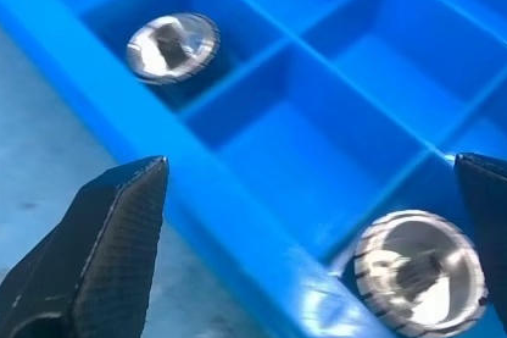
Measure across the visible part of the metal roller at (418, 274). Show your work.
Actual size ≈ 3.7 cm
Edge pixels: (369, 225), (471, 326)
Size in the image = √((471 − 369)² + (326 − 225)²) = 144 px
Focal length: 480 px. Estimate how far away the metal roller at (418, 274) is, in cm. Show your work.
Distance = focal length × actual size ÷ size in the image = 480 × 3.7 ÷ 144 = 12.3 cm
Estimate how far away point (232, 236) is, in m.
0.104
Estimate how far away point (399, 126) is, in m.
0.143
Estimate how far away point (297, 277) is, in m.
0.101
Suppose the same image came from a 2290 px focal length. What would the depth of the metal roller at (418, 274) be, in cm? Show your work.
Distance = focal length × actual size ÷ size in the image = 2290 × 3.7 ÷ 144 = 58.8 cm
